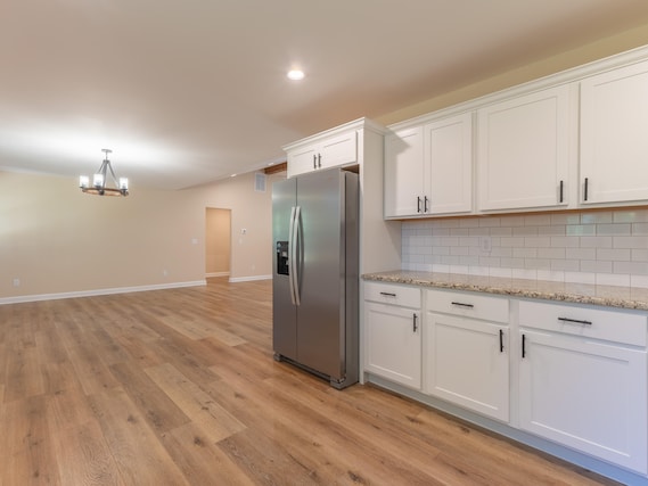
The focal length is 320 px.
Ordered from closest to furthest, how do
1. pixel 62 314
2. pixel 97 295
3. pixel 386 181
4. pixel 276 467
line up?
pixel 276 467
pixel 386 181
pixel 62 314
pixel 97 295

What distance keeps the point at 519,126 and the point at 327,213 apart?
144cm

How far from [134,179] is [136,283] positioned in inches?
96.4

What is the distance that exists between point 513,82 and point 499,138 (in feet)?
1.95

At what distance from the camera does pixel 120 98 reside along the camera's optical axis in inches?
104

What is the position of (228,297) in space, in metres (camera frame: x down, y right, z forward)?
(1.14, -2.01, 6.52)

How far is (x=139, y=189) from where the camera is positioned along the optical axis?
280 inches

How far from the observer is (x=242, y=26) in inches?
71.8

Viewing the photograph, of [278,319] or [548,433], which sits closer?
[548,433]

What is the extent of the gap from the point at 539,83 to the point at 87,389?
3946mm

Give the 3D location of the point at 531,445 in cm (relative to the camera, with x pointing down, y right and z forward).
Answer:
(119, 121, 192)

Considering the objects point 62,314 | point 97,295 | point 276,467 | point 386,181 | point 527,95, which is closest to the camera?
point 276,467

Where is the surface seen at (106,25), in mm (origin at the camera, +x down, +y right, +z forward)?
(-1250, -1254, 1766)

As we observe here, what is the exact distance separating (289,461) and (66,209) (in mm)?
6970

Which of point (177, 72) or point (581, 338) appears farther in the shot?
point (177, 72)

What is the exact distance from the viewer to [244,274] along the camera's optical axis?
29.8 ft

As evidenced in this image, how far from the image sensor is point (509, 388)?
1941 millimetres

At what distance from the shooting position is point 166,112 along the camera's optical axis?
2.98m

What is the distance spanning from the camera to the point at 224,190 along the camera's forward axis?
858 cm

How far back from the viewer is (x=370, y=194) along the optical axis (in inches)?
107

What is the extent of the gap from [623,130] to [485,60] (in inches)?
37.3

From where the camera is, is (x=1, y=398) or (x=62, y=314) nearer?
(x=1, y=398)

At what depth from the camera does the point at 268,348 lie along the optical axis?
11.4 feet
